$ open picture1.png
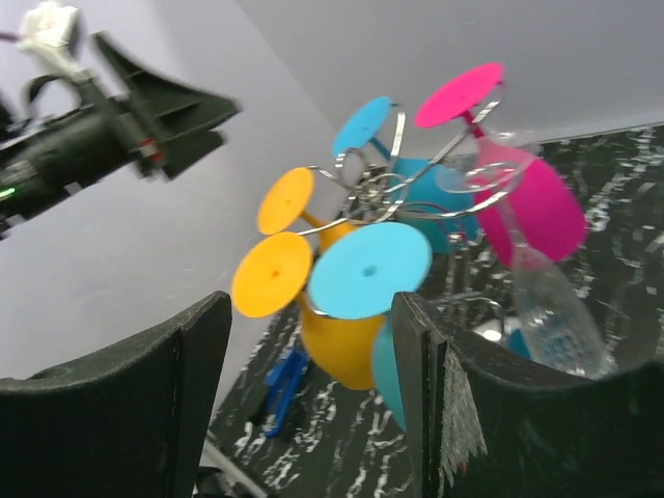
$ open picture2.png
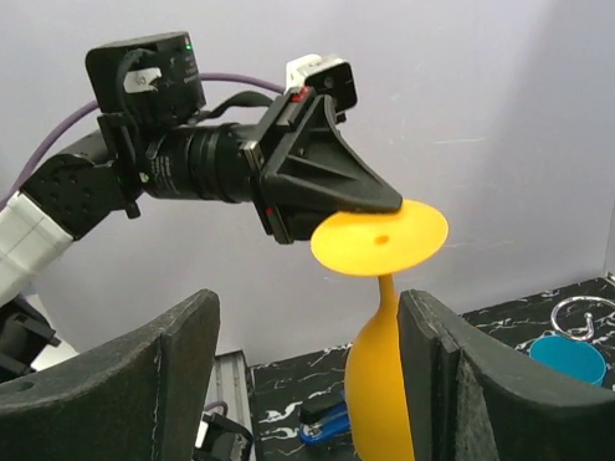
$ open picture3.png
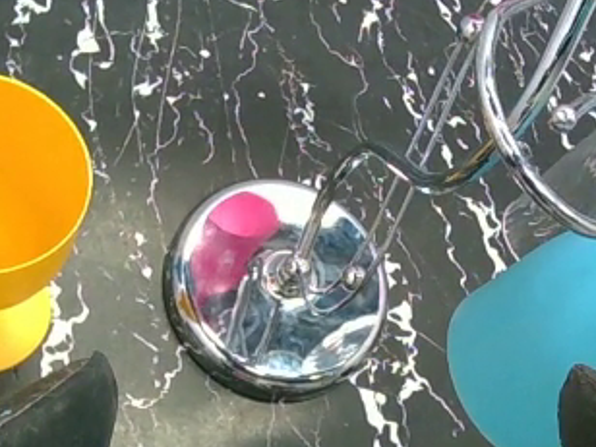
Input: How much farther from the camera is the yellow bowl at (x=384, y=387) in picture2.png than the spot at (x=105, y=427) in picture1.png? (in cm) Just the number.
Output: 21.6
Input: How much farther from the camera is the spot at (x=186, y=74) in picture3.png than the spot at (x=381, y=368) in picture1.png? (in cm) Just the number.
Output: 22.9
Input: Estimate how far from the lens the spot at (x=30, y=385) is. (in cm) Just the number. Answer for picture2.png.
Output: 7.5
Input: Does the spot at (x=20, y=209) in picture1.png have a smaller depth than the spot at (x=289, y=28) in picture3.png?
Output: yes
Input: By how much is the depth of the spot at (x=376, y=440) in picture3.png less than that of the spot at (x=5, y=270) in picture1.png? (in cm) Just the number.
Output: 14.2
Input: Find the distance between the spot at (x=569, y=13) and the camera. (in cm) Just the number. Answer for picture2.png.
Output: 71.9
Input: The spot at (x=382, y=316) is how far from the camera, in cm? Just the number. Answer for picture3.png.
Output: 49.2
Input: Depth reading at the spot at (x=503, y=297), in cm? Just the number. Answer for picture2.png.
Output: 91.4
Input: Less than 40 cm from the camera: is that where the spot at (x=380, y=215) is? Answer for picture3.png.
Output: no
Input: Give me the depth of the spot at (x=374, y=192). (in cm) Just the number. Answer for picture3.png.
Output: 55.3
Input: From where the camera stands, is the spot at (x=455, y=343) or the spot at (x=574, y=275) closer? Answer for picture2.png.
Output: spot at (x=455, y=343)
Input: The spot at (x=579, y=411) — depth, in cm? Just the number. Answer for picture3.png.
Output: 13.0
